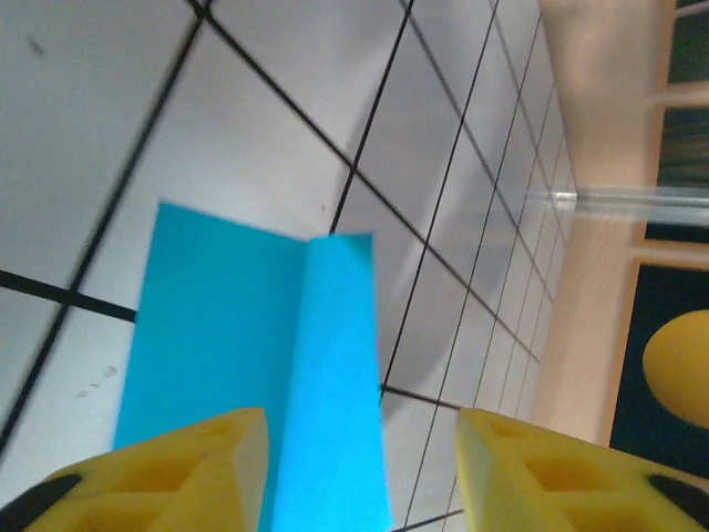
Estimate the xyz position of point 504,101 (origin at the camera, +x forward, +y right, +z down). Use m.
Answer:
(0.392, 0.137, -0.150)

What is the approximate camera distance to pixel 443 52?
284mm

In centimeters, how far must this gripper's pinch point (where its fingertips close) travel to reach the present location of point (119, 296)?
8.8

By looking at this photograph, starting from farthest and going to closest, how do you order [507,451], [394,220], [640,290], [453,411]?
[640,290] > [453,411] > [394,220] > [507,451]

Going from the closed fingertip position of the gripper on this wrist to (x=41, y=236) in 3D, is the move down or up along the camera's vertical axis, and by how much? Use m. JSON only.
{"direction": "up", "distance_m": 0.043}

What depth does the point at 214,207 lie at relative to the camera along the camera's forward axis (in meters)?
0.158

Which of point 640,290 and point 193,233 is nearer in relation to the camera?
point 193,233

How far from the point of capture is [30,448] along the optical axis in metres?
0.120

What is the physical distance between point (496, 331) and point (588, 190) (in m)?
0.459

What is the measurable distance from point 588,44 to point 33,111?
0.562 m

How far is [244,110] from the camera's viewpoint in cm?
16.3

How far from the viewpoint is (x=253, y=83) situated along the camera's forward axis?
0.165m

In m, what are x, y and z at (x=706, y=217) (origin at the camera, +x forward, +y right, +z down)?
(0.700, 0.571, -0.082)

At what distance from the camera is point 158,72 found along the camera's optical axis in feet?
0.442

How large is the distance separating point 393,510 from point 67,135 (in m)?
0.314

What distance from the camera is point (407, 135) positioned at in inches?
10.28

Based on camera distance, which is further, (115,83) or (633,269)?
(633,269)

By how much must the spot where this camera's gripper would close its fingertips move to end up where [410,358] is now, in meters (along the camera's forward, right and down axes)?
(0.214, 0.039, 0.029)

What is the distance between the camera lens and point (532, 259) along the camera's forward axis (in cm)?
55.6

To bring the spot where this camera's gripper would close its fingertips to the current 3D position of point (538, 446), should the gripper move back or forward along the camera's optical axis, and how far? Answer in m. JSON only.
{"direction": "back", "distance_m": 0.021}

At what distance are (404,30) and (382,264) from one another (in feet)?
0.434

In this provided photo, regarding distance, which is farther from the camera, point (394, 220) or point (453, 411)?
point (453, 411)

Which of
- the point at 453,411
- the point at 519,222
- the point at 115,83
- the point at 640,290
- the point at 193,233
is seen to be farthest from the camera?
the point at 640,290

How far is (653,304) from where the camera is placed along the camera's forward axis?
705 mm

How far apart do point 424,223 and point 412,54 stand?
0.341 feet

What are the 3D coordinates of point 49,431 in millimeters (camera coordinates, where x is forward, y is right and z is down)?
(123, -86, 46)

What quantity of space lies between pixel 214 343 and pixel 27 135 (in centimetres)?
8.9
